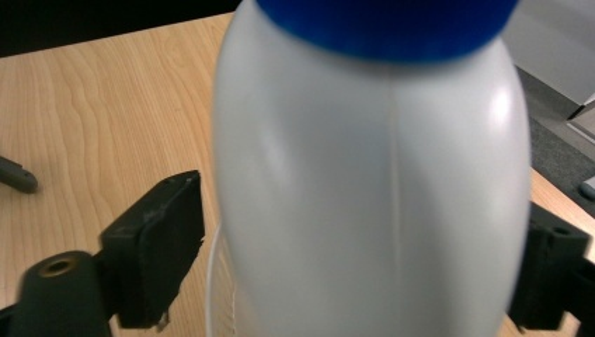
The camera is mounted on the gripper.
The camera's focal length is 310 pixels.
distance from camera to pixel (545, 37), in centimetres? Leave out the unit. 119.2
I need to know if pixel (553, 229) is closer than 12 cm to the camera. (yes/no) yes
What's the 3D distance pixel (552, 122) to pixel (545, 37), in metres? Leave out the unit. 0.342
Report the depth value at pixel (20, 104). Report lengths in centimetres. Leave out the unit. 32.6
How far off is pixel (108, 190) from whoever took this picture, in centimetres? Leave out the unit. 26.5
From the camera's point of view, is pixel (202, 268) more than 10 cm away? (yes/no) yes
